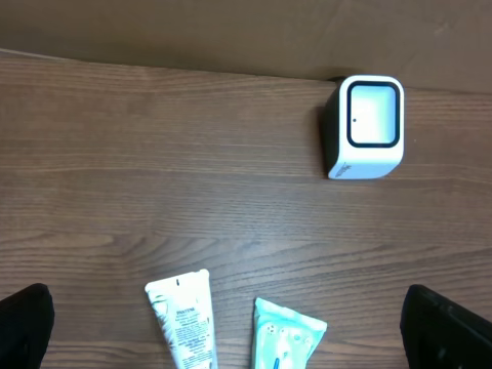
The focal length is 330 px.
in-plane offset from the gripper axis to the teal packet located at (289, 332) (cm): right: 8, down: 25
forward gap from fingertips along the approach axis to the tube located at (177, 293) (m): 0.22
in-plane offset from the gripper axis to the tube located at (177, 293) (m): left: 0.05, down: 0.21
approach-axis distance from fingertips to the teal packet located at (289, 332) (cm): 20
